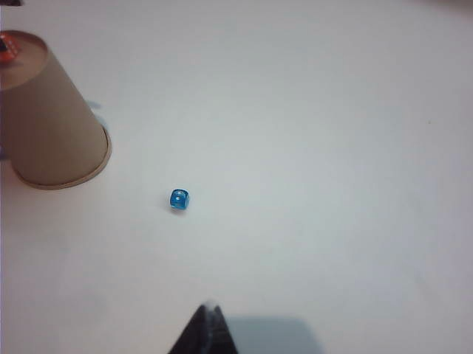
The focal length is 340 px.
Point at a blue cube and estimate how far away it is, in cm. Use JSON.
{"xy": [179, 199], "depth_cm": 24.9}
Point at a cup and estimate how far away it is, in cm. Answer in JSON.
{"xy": [48, 125], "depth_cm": 21.6}
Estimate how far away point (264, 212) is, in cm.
26.2
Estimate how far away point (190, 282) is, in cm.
23.2
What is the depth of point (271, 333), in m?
0.219
